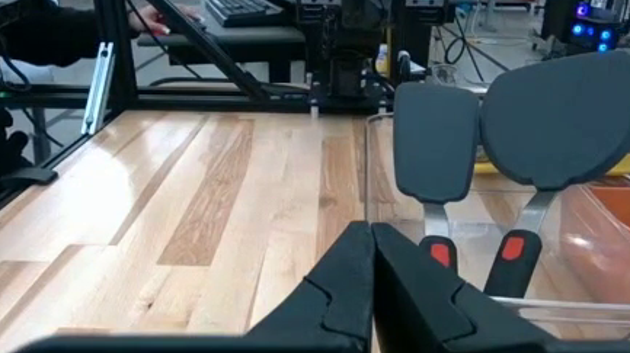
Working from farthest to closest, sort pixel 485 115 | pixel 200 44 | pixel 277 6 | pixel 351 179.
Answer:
pixel 277 6 → pixel 200 44 → pixel 351 179 → pixel 485 115

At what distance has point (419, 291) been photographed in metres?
0.07

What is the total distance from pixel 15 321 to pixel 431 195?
0.32 metres

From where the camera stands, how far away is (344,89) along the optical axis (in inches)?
29.83

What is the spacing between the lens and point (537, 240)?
0.32m

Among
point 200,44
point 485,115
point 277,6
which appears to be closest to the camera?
point 485,115

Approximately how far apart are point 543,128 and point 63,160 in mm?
539

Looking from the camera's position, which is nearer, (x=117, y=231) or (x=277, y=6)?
(x=117, y=231)

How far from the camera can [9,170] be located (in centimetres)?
60.6

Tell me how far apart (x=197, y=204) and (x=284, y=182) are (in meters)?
0.10

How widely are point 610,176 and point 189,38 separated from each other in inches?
23.41

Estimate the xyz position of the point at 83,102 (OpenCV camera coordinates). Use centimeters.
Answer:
(-37.3, -12.0, 77.0)

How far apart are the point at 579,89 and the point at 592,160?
60 millimetres

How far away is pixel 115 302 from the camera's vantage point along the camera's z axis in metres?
0.36

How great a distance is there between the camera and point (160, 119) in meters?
0.73

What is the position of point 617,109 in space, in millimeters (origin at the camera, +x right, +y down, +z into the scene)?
(225, -50, 344)

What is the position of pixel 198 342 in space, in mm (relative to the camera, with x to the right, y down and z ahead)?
(-9, 12, 36)

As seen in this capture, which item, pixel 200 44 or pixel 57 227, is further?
pixel 200 44

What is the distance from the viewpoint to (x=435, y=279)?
0.07m

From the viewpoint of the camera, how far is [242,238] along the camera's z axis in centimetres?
44.1

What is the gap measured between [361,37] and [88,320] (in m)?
0.54

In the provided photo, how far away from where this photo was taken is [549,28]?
15.954 feet

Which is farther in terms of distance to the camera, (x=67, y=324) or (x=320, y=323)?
(x=67, y=324)
